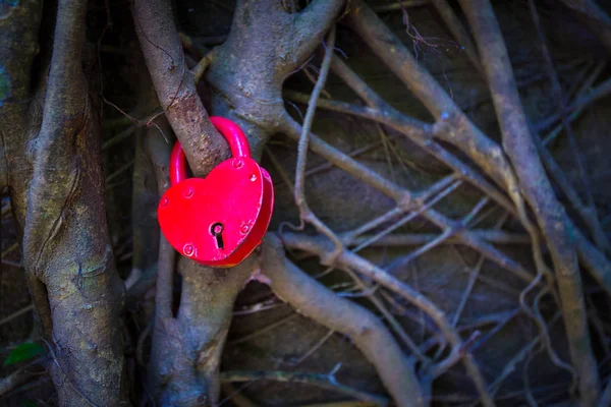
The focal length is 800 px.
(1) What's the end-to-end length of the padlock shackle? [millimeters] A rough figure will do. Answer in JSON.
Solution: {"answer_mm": 37}
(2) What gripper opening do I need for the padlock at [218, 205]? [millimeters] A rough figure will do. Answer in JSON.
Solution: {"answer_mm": 58}
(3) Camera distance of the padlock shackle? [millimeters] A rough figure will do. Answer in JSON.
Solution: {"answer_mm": 367}
